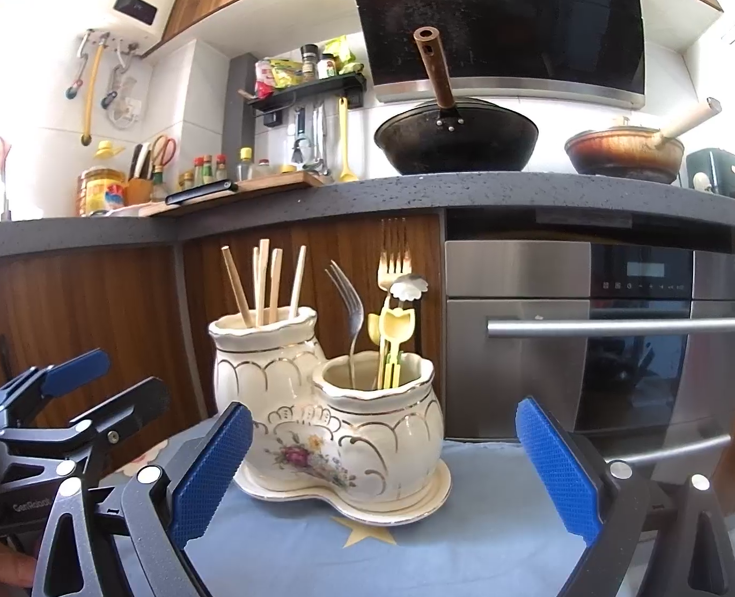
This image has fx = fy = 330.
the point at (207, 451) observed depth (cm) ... 7.9
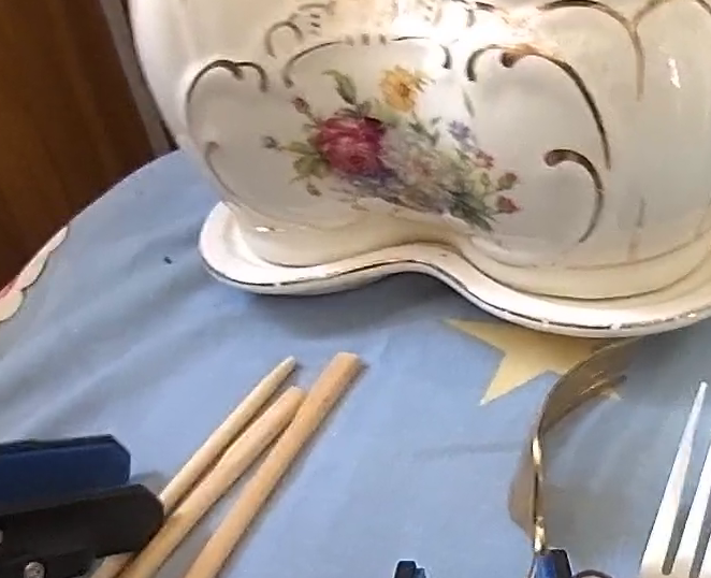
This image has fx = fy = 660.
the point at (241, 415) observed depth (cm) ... 18.5
